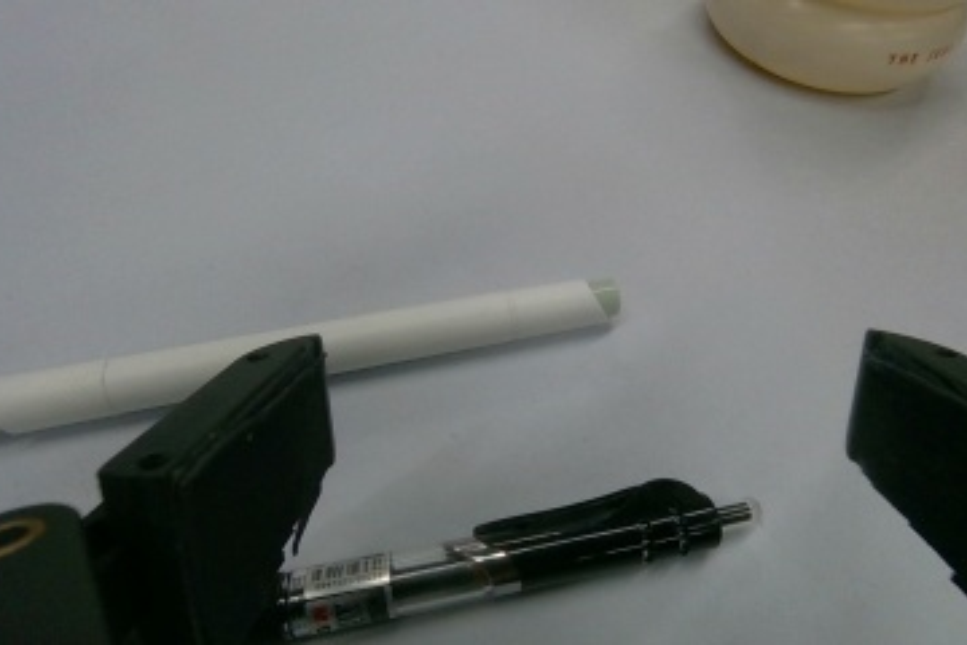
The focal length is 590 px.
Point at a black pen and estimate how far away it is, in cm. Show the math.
Position in the image: (527, 552)
Endpoints: (499, 521), (515, 592)
Apparent size = √((515 − 499)² + (592 − 521)²) = 73 px
True size ≈ 1.4 cm
Depth = focal length × true size / apparent size = 590 × 1.4 / 73 = 11.3 cm
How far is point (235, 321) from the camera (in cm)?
15.0
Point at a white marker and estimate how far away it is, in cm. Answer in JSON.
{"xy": [28, 401], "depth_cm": 12.2}
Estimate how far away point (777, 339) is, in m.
0.161
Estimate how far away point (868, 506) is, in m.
0.136
